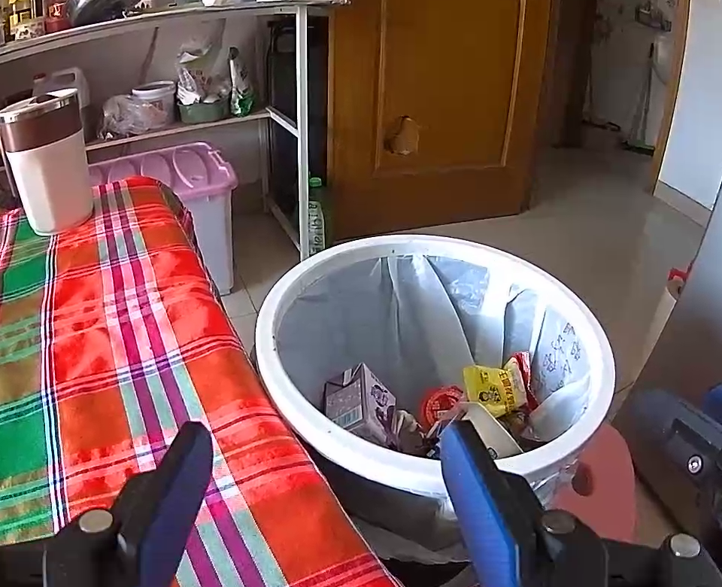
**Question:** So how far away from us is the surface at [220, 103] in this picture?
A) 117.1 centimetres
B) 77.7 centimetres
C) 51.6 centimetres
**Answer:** A) 117.1 centimetres

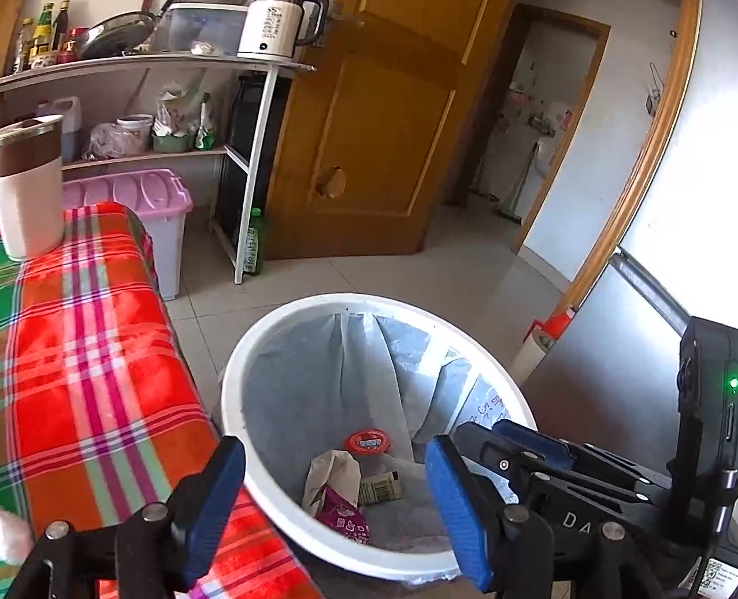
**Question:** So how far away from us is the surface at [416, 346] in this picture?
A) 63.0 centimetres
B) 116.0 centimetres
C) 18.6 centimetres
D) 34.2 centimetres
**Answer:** D) 34.2 centimetres

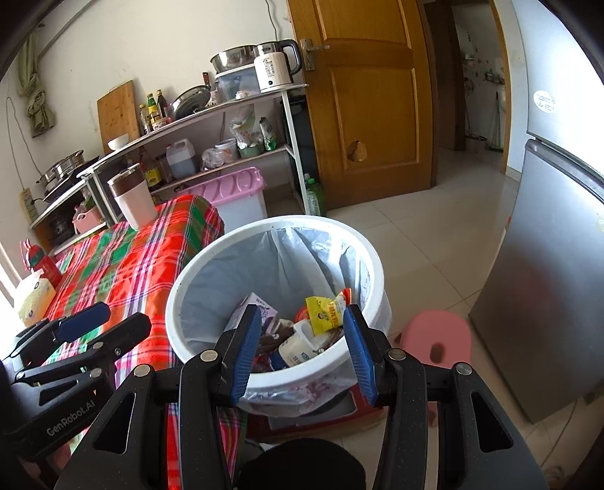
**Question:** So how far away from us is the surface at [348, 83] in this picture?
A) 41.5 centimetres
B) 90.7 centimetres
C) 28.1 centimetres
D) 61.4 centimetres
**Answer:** B) 90.7 centimetres

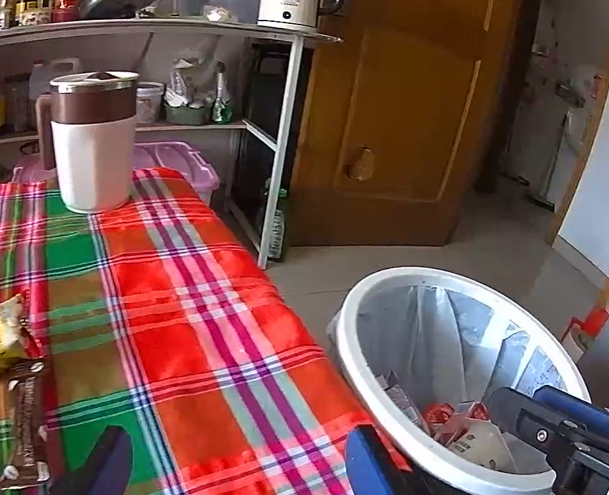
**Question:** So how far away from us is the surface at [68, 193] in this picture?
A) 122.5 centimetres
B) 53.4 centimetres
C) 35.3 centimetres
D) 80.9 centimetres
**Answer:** C) 35.3 centimetres

